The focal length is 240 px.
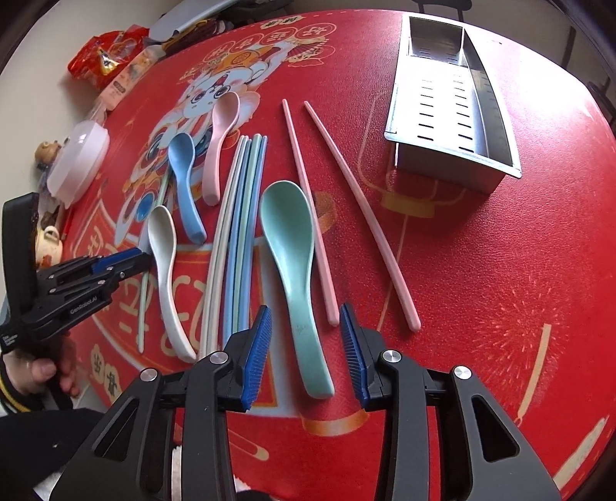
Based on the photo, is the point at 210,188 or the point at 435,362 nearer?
the point at 435,362

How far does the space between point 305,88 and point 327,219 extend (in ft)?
0.545

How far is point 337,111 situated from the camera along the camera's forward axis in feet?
0.634

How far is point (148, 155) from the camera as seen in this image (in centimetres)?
27.5

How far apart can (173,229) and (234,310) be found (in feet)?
0.318

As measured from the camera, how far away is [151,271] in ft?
0.680

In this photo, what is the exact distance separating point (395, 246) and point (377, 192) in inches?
1.68

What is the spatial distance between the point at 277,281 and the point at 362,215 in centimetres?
7.6

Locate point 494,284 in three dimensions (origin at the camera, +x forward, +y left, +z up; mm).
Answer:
(121, -128, -19)

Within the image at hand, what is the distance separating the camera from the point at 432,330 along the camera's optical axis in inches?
5.02

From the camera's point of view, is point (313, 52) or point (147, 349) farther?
point (313, 52)

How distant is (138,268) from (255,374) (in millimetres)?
182

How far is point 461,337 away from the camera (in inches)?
4.74

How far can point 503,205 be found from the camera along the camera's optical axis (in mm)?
130

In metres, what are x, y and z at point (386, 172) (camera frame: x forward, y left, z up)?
(0.164, -0.063, 0.063)

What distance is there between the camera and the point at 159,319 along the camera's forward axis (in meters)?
0.189

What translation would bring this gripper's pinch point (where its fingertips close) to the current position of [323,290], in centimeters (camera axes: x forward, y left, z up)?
(2.0, -1.2, 1.5)

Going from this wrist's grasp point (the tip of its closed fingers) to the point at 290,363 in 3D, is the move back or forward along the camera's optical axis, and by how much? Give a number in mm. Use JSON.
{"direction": "forward", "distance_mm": 19}

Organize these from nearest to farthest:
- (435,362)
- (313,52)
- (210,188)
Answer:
1. (435,362)
2. (210,188)
3. (313,52)

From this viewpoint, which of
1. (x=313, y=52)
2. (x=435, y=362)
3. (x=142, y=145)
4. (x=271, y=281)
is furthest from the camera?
(x=142, y=145)

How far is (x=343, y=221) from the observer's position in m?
0.164

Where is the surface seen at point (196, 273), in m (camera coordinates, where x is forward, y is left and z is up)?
(0.188, 0.092, -0.015)

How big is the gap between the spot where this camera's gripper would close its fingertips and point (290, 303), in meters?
0.016

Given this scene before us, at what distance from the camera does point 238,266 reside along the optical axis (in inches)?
6.76

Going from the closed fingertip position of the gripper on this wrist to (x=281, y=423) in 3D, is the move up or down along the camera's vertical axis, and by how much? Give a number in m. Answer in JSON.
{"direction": "down", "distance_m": 0.081}

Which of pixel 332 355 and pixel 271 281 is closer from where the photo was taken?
pixel 332 355

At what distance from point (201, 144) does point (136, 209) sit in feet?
0.385
